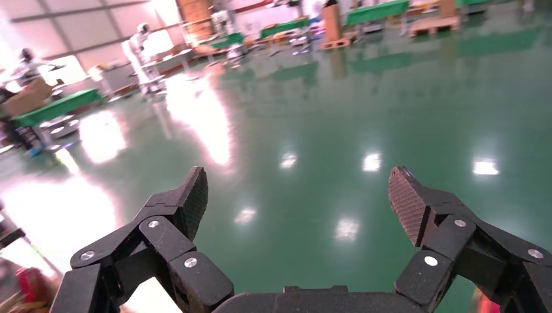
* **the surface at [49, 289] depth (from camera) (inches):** 15.6
